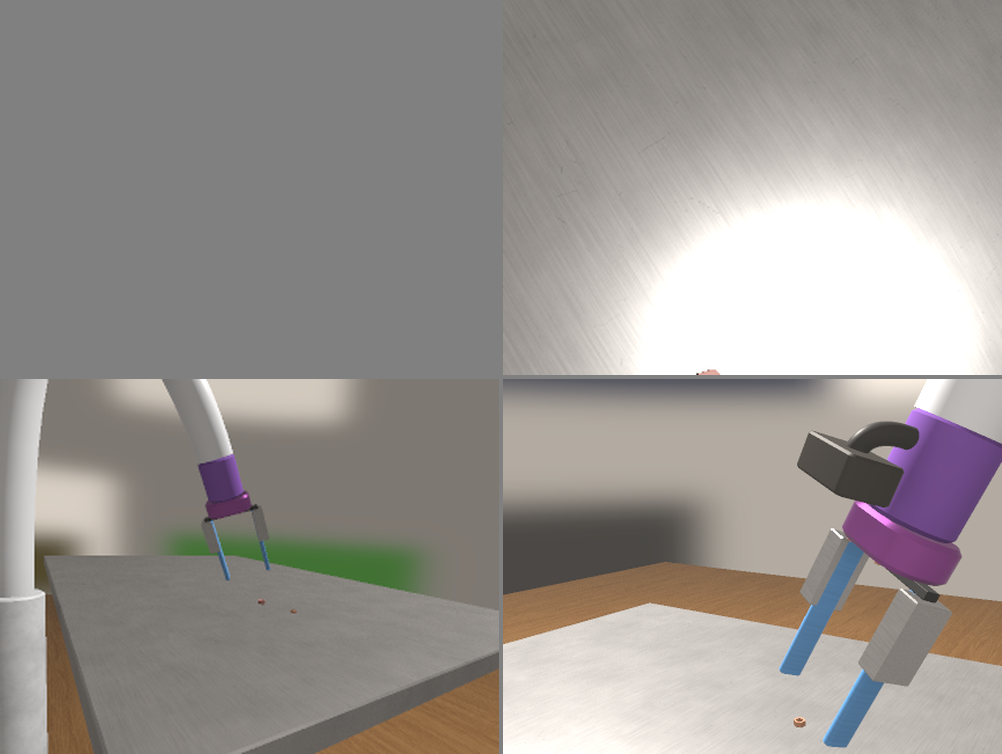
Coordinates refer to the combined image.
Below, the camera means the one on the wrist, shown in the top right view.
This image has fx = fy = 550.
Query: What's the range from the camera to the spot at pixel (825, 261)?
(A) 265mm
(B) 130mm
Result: A
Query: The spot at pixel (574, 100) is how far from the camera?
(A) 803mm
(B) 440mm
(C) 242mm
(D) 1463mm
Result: C
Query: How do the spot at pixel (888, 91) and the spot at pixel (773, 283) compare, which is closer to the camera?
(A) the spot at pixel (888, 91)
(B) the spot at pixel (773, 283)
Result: B
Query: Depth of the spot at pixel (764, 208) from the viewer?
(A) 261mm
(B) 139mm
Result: A
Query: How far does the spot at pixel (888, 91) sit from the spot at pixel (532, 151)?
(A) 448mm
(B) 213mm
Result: B
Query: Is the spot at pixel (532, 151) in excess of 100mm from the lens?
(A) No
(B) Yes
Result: B
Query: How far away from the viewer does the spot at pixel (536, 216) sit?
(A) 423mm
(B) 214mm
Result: B
